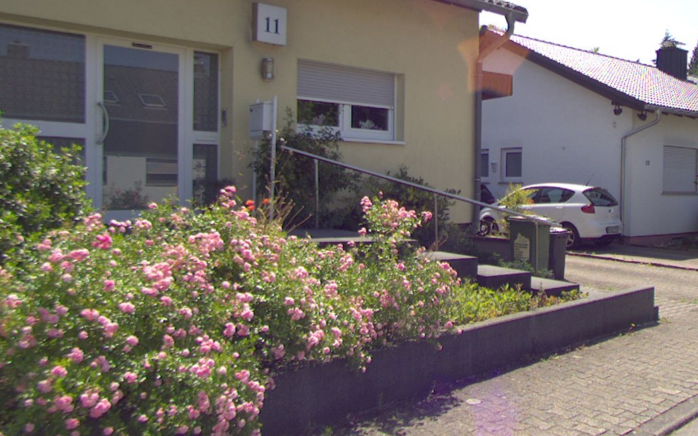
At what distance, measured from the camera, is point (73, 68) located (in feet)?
24.5

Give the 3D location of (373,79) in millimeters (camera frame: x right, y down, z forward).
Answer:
(371, -1885, 9248)

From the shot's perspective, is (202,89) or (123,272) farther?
(202,89)

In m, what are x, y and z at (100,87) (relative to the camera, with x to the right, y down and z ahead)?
(-2.66, -1.37, 7.57)

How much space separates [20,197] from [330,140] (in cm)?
463

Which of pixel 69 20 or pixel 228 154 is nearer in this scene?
pixel 69 20

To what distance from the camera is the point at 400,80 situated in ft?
30.8

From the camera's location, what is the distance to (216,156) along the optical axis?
826 cm

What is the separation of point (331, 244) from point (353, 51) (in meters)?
3.79

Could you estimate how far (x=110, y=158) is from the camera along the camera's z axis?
765 cm

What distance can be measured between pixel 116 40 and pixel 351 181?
120 inches

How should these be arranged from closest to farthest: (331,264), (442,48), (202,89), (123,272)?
(123,272) → (331,264) → (202,89) → (442,48)

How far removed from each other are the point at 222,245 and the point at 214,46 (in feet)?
14.7

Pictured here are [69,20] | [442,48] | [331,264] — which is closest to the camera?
[331,264]

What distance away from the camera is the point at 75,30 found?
743cm

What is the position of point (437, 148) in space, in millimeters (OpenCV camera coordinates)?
(1332, -999, 9688)

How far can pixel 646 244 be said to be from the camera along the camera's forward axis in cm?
1623

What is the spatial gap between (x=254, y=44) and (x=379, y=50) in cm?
182

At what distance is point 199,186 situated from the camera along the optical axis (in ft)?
26.6

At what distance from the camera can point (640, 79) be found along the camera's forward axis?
19.0 metres

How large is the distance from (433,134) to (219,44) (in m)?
3.33

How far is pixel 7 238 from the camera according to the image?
158 inches

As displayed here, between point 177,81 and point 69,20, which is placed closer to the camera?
point 69,20
